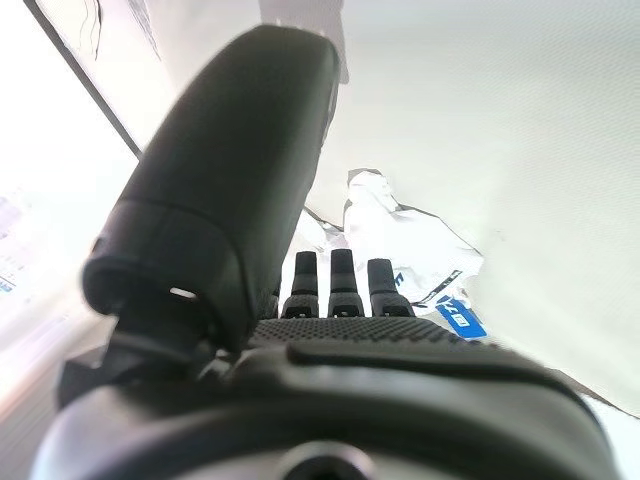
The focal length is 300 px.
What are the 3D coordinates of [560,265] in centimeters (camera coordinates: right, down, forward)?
(27.6, 2.9, 31.9)

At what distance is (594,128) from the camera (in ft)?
0.793

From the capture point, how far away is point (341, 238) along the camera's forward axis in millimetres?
517

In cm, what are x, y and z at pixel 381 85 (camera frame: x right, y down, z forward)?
(9.3, -16.7, 33.6)

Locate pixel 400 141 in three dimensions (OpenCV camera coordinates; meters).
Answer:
(0.121, -0.112, 0.354)

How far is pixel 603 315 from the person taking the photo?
321 millimetres

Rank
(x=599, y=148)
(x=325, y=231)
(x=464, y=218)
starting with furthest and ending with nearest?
(x=325, y=231) → (x=464, y=218) → (x=599, y=148)

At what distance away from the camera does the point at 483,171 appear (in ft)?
1.033

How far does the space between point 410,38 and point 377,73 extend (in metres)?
0.046

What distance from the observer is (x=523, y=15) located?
0.763 feet

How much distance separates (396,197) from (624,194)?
0.683 feet

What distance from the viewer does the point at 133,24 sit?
4.445 ft

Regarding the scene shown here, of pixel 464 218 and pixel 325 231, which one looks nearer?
pixel 464 218

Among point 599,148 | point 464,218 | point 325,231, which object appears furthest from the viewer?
point 325,231

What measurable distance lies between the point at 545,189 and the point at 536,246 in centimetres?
6.9

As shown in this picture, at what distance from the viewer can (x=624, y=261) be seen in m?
0.277

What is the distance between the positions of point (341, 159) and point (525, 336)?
13.59 inches

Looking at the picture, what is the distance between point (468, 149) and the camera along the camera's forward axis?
312mm

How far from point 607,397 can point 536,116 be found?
38.8cm

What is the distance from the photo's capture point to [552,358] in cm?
40.4

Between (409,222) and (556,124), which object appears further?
(409,222)

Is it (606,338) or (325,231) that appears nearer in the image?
(606,338)

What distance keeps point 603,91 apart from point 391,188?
207mm
